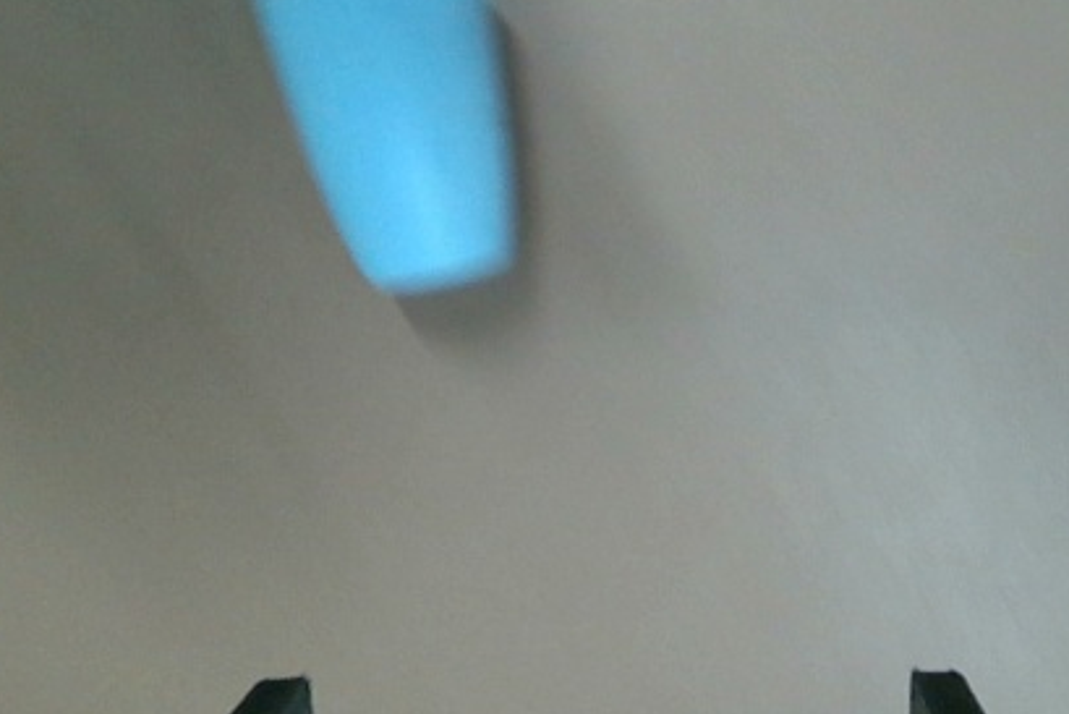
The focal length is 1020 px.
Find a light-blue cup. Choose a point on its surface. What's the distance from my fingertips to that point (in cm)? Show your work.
Where the fingertips would meet: at (614, 689), depth ≈ 16.4 cm
Light-blue cup: at (380, 40), depth ≈ 32.1 cm
Ahead = object depth - fingertip depth = 32.1 - 16.4 = 15.7 cm
Right of the fingertips ≈ -8.5 cm
Down from the fingertips ≈ -14.9 cm
Distance = √(ahead² + right² + down²) = √(15.7² + (-8.5)² + (-14.9)²) = 23.3 cm
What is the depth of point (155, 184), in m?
0.393
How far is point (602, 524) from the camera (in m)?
0.411
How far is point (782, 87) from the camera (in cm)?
38.8
